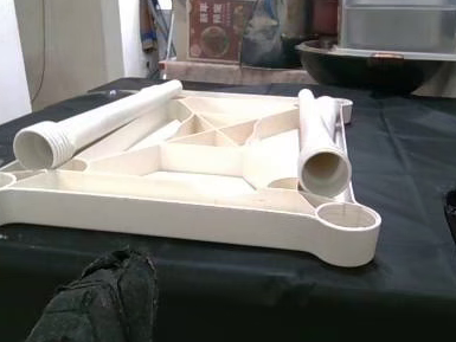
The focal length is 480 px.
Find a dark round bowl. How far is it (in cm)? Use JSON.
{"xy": [373, 64], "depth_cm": 105.7}
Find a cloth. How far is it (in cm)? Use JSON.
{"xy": [389, 333], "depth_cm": 35.2}
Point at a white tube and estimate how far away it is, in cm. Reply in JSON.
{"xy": [46, 143], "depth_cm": 45.7}
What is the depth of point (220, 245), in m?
0.40
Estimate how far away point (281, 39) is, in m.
1.46
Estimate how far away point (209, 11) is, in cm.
145.5
